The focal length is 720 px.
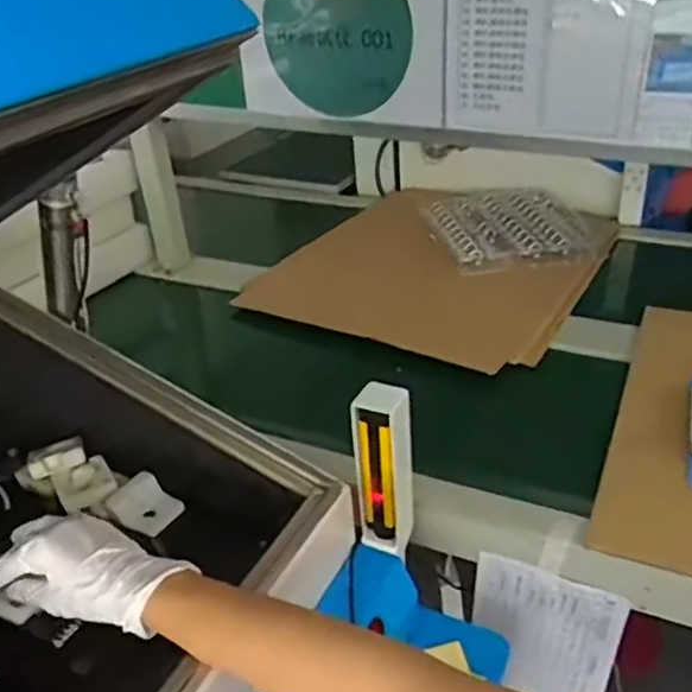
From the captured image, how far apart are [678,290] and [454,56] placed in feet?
2.234

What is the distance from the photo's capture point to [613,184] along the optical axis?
1136 mm

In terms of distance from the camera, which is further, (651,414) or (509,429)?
(509,429)

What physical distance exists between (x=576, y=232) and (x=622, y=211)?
132mm

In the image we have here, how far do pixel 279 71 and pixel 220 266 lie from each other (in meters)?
0.364

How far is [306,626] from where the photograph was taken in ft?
1.403

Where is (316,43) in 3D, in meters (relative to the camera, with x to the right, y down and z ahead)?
(-0.035, -0.359, 0.869)

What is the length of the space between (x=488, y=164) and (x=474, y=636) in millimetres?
845

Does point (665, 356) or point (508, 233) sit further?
point (508, 233)

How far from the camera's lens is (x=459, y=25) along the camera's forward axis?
772mm

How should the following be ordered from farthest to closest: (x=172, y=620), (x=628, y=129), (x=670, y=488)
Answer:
1. (x=628, y=129)
2. (x=670, y=488)
3. (x=172, y=620)

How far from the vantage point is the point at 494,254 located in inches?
41.60

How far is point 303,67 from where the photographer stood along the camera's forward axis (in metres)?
0.895

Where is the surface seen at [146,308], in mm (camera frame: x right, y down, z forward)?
(-329, -62, 1198)

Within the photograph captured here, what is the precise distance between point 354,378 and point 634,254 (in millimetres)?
560

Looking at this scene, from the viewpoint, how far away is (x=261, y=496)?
631mm

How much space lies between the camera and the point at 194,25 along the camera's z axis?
44.4cm

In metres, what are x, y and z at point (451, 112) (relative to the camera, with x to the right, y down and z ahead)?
(0.121, -0.266, 0.827)

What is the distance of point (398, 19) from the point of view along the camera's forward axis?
2.636 feet

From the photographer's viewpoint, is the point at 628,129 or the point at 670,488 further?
the point at 628,129

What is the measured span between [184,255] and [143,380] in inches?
20.93

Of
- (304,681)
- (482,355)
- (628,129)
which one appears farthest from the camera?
(482,355)

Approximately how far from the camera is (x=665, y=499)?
2.054 ft
